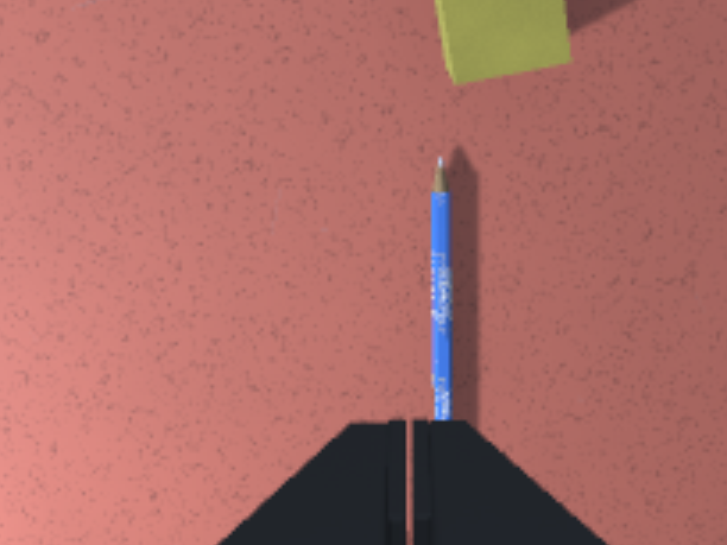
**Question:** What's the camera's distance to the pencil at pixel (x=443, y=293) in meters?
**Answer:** 0.414 m from the camera.

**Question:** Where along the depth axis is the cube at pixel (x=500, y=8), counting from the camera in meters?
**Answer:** About 0.348 m from the camera.

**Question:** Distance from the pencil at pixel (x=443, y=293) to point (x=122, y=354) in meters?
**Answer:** About 0.128 m.

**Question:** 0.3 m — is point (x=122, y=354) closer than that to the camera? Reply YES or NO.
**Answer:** NO

